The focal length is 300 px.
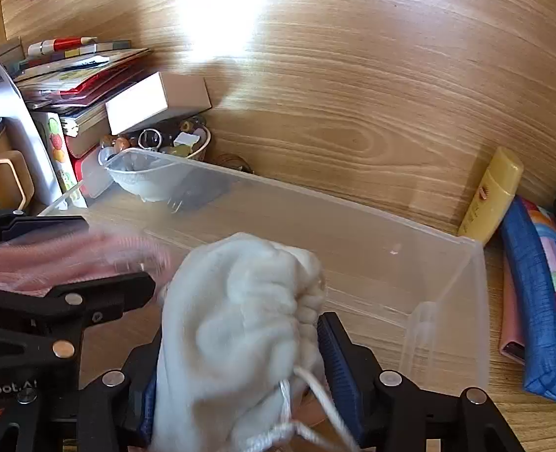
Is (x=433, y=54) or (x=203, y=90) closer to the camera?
(x=433, y=54)

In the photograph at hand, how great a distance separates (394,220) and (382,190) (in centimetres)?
14.2

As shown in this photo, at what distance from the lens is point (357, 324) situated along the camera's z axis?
19.5cm

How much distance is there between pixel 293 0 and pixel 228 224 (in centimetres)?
19.8

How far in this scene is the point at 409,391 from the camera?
0.07 m

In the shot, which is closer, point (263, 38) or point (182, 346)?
point (182, 346)

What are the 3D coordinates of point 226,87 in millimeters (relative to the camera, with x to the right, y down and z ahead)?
(-47, -137, 275)

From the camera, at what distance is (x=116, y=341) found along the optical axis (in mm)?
172

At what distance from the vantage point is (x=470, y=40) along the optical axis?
181 mm

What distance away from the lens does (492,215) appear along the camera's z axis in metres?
0.22

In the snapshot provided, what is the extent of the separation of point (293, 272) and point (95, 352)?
6.09 inches

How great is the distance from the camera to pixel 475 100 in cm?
21.2

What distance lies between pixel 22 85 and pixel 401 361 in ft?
1.30

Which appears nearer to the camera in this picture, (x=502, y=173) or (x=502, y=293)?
(x=502, y=173)

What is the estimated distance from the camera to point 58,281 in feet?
0.37

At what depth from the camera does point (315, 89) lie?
0.26 m

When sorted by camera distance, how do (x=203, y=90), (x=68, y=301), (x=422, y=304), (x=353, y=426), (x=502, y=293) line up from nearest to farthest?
(x=353, y=426) → (x=68, y=301) → (x=422, y=304) → (x=502, y=293) → (x=203, y=90)

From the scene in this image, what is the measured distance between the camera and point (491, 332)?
7.54 inches

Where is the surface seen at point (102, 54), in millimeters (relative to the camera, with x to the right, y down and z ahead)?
(-158, -164, 216)

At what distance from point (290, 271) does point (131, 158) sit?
18.0 cm

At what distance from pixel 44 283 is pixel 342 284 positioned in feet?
0.61

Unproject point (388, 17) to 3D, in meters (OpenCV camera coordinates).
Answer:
(0.095, -0.171, 0.195)

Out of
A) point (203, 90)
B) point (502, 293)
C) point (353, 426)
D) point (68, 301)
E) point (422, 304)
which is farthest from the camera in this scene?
point (203, 90)
